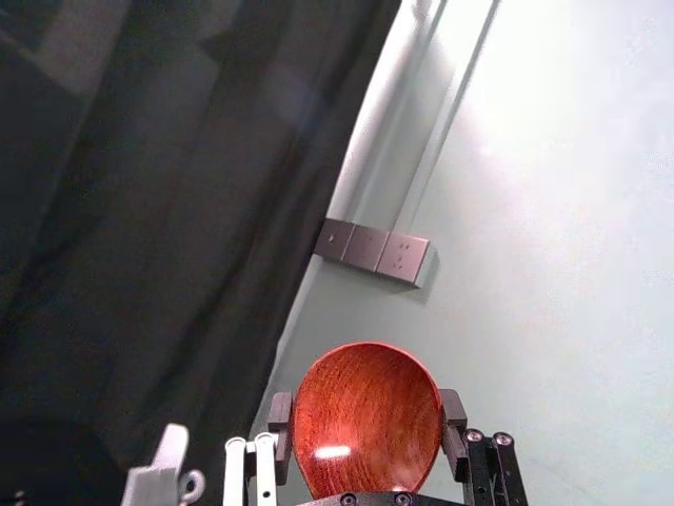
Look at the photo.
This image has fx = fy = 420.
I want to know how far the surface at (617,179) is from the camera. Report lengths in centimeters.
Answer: approximately 65.6cm
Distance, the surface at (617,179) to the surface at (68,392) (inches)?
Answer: approximately 39.4in
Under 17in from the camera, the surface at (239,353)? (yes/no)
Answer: no
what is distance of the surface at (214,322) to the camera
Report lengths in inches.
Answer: approximately 33.6in
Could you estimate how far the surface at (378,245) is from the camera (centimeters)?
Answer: approximately 81.9cm
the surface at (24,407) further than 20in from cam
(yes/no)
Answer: yes
